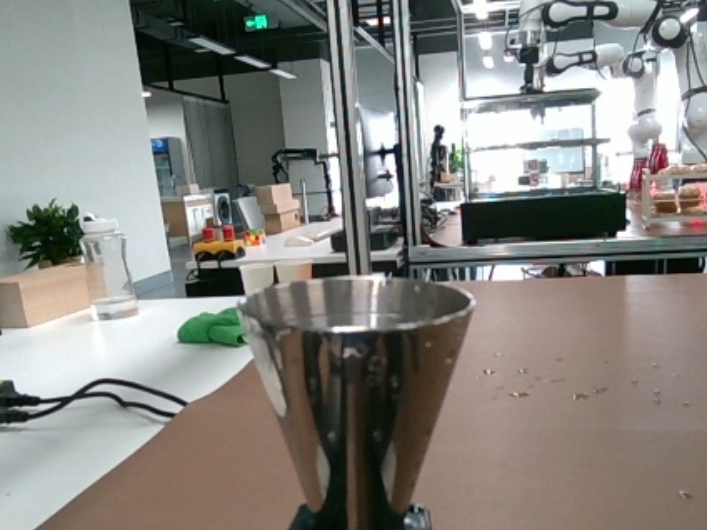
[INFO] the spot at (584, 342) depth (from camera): 83 centimeters
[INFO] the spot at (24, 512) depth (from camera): 53 centimeters
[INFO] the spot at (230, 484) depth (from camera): 53 centimeters
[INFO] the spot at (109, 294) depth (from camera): 134 centimeters
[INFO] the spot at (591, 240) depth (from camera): 182 centimeters
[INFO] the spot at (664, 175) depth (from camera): 202 centimeters
